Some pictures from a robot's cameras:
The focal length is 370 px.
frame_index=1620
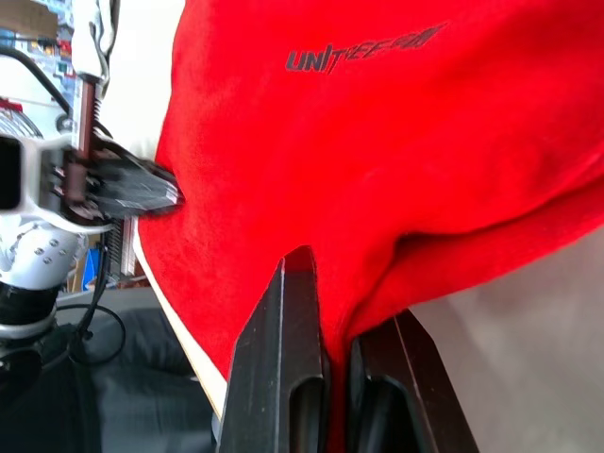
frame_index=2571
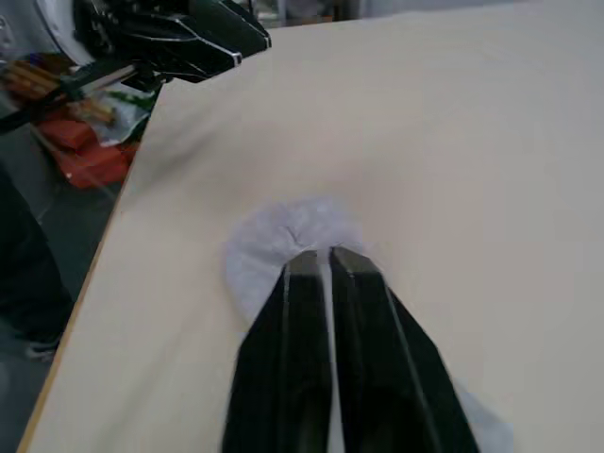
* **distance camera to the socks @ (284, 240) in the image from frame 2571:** 21.0 cm
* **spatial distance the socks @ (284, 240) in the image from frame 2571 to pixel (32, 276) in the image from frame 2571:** 82.9 cm
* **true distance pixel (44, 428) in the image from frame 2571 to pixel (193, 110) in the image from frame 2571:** 30.4 cm
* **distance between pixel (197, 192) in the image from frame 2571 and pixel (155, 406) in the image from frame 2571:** 15.8 cm
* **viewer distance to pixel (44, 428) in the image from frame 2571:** 16.7 cm
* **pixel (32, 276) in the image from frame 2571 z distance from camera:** 79.3 cm
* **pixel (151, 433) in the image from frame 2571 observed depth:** 15.9 cm
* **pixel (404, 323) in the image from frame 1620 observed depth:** 6.5 cm
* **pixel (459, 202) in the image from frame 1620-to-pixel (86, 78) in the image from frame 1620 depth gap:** 13.5 cm
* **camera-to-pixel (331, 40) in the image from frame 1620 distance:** 12.7 cm
